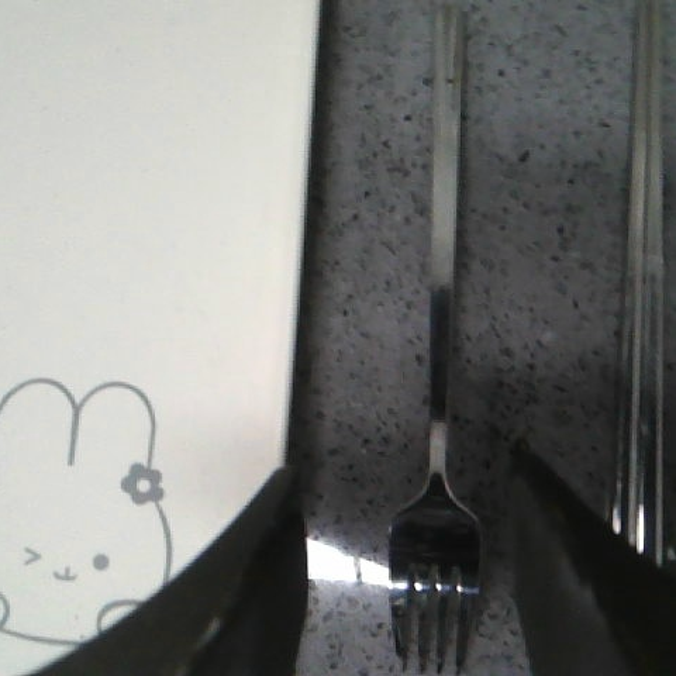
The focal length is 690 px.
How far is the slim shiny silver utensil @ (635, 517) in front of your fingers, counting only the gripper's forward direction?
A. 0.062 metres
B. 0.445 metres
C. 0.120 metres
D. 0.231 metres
A. 0.062 metres
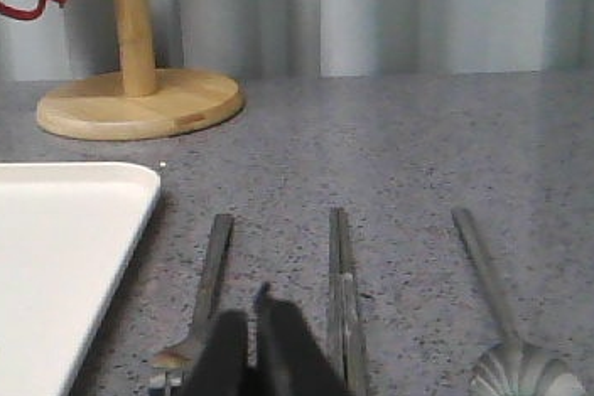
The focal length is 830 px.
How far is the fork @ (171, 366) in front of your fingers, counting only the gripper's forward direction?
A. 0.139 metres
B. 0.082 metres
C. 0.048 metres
A. 0.139 metres
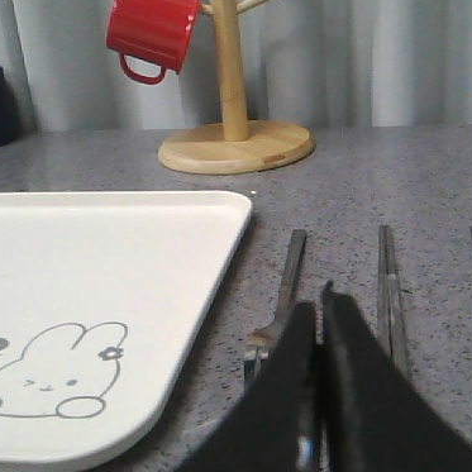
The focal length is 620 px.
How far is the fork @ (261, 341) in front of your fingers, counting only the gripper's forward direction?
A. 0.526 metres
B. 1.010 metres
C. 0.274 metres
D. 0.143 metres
D. 0.143 metres
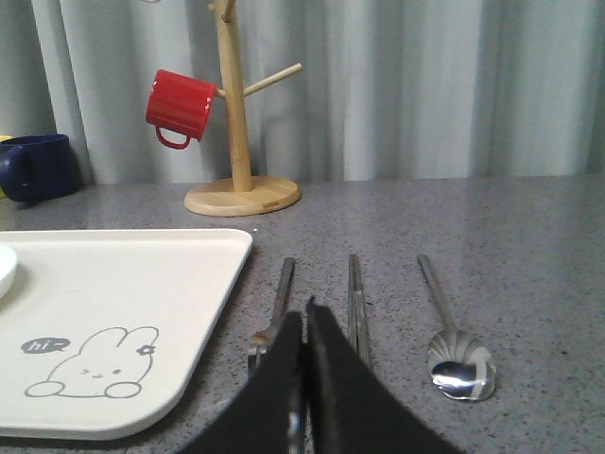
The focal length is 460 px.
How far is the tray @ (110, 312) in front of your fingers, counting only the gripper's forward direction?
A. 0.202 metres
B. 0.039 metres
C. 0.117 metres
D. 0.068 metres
A. 0.202 metres
